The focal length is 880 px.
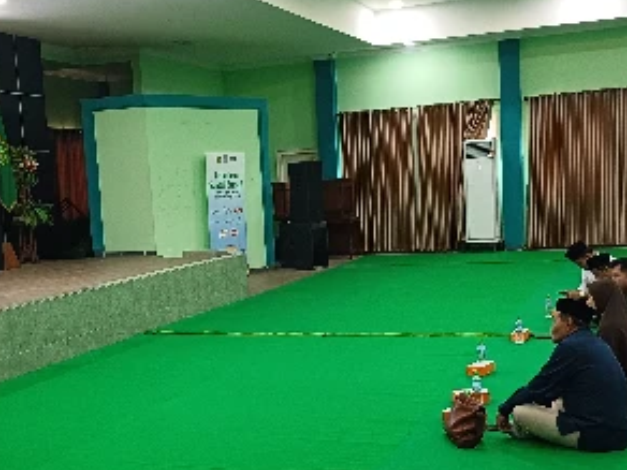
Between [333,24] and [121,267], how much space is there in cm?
473

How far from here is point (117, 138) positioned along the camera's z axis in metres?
11.4

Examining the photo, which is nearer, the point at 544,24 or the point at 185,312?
the point at 185,312

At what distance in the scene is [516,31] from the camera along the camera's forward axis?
13.5m

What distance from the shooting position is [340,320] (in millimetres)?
8573

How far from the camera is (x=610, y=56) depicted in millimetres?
13865

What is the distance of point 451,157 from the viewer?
580 inches

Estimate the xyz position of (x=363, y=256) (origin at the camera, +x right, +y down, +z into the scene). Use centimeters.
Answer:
(86, 37, 1519)

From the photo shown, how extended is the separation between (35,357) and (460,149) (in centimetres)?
921

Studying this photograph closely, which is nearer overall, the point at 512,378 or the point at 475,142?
the point at 512,378

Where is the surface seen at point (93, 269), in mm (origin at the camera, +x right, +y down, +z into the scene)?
(-2480, 388, 9881)

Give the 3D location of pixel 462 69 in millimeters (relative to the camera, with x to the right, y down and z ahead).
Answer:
(2418, -2674, 14632)

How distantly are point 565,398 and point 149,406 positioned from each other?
2656mm

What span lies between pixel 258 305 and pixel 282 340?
2.26 metres

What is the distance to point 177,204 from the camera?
1150 cm

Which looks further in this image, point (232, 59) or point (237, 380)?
point (232, 59)

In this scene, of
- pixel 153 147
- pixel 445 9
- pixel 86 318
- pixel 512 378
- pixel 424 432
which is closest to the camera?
pixel 424 432

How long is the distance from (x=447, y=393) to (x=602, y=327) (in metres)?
1.12

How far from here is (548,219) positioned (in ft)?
47.0

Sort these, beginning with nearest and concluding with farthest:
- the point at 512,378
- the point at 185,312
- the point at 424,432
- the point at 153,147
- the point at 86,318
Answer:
the point at 424,432 < the point at 512,378 < the point at 86,318 < the point at 185,312 < the point at 153,147

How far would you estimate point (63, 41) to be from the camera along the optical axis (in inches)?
471

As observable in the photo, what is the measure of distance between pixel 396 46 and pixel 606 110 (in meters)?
3.43

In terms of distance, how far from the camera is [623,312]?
480 cm
